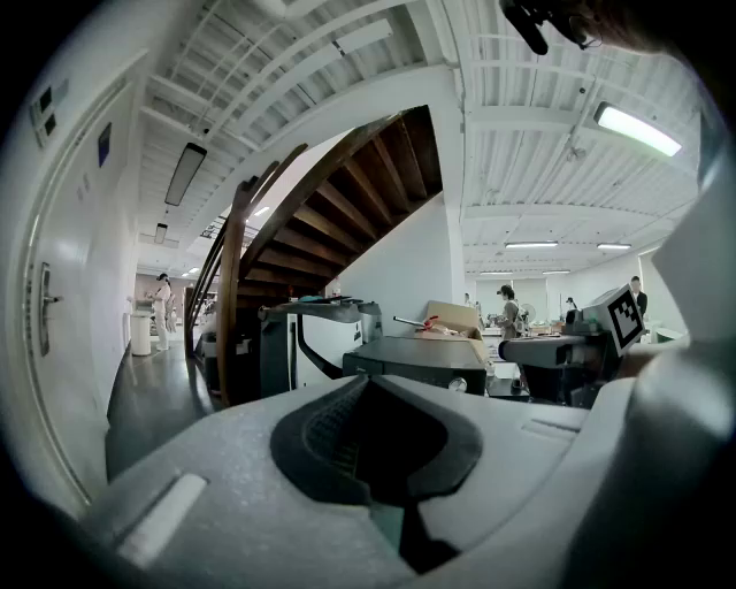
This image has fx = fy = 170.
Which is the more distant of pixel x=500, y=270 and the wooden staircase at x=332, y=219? pixel x=500, y=270
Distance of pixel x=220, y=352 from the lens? 132.9 cm
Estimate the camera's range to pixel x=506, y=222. 269.7 cm
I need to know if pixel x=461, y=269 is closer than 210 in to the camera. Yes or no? yes
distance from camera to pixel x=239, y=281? 155.1 cm
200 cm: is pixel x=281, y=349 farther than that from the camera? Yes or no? no
